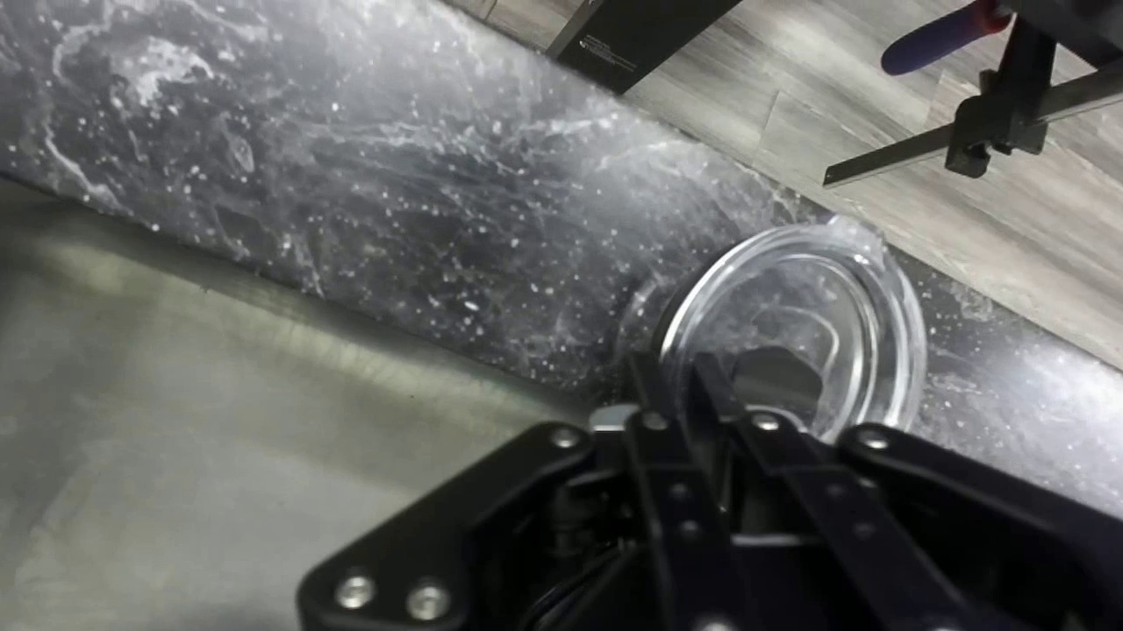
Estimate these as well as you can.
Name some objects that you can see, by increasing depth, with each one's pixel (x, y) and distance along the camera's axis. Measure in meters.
1. metal sink: [185, 434]; 0.274 m
2. black metal clamp: [1014, 109]; 0.336 m

